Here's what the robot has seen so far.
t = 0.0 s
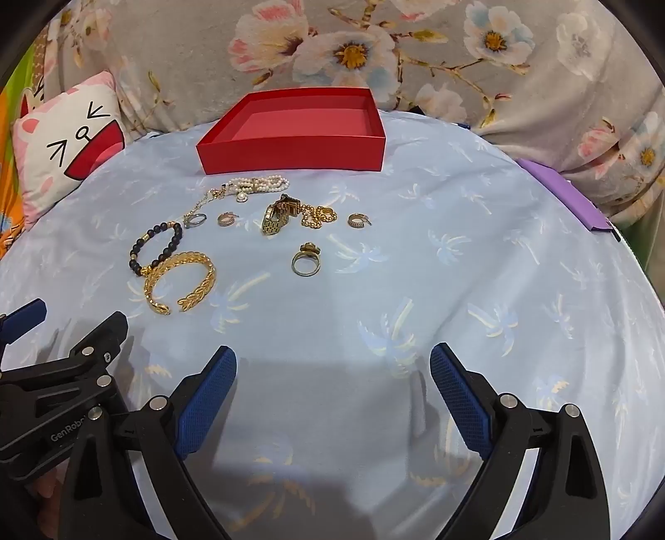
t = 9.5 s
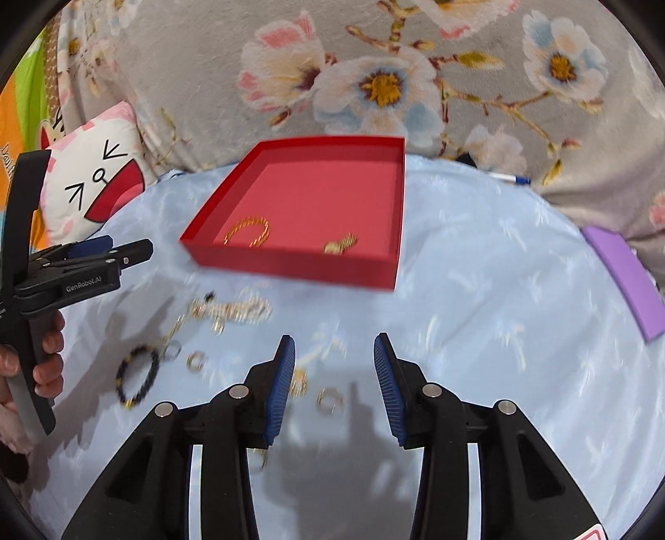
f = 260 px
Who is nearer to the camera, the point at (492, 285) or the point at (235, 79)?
the point at (492, 285)
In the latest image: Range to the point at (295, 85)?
~13.7in
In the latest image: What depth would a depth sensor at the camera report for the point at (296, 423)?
~6.4in
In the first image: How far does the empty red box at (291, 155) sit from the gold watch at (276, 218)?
~4.8in
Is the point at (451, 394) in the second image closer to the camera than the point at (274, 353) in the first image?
yep
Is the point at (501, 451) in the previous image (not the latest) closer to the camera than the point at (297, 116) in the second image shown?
yep
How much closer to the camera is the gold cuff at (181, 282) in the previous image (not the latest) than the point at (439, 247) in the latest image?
4.0in
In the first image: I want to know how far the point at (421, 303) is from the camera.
~6.5in
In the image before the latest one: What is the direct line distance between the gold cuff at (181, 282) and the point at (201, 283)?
~0.9in
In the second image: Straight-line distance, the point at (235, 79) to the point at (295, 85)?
~4.8in
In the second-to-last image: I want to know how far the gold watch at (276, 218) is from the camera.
~8.3in
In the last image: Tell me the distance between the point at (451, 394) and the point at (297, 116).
~19.1in
